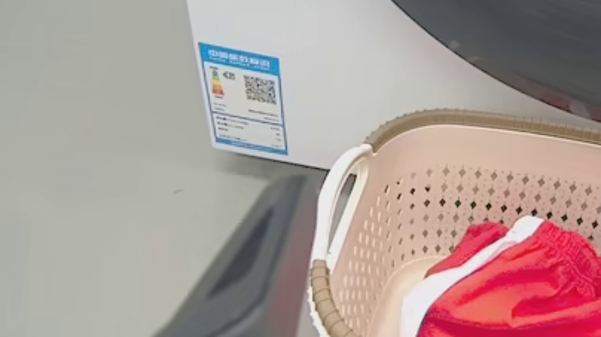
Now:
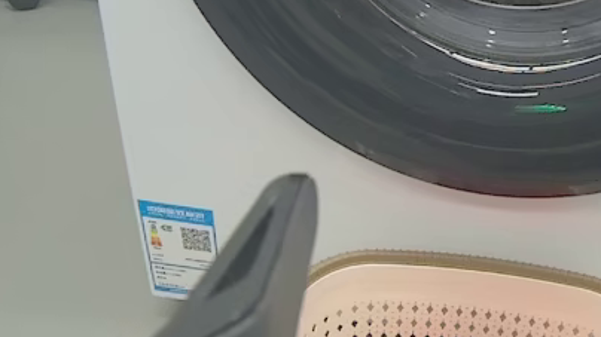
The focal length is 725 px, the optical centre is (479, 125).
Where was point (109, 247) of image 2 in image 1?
[168, 96]
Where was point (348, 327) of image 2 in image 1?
[421, 191]
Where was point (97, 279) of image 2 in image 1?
[156, 129]
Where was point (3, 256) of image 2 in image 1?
[59, 99]
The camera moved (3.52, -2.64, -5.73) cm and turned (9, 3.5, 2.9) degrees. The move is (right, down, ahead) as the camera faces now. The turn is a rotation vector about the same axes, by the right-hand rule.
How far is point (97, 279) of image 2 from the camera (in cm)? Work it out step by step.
Match in image 1: (156, 129)
Lens distortion: too large to triangulate
Estimated depth: about 61.3 cm
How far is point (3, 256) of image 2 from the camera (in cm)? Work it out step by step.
Match in image 1: (59, 99)
Lens distortion: too large to triangulate
Estimated depth: about 60.9 cm
